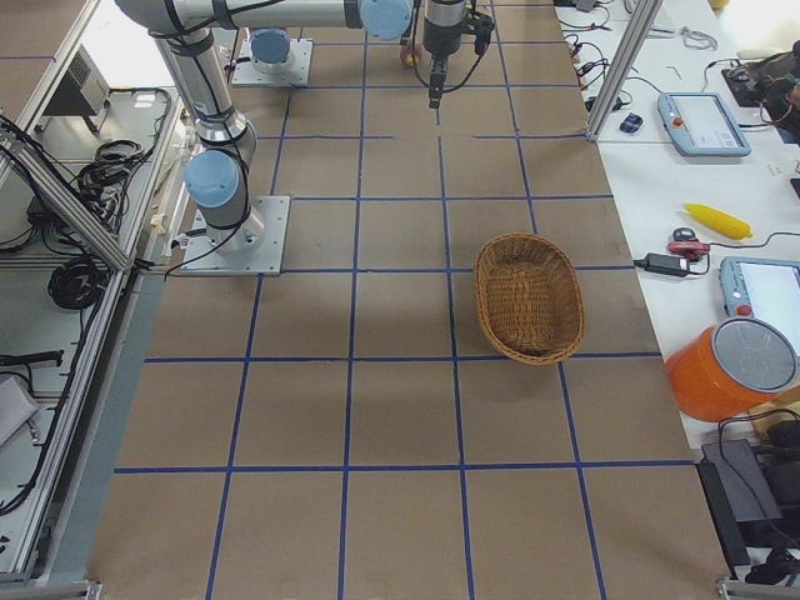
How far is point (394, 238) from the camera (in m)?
1.231
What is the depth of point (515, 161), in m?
1.369
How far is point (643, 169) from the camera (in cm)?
145.5
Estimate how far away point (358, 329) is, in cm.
110.1
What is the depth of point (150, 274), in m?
2.143
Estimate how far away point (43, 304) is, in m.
1.876
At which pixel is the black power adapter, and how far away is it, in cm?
(654, 260), 125.9 cm
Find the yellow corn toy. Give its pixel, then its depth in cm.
(713, 220), 130.8 cm
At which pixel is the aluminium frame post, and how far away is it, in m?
(640, 29), 1.100 m
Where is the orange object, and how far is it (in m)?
(733, 368), 0.912 m
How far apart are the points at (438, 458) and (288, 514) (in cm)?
31.9
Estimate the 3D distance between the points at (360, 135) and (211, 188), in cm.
56.7
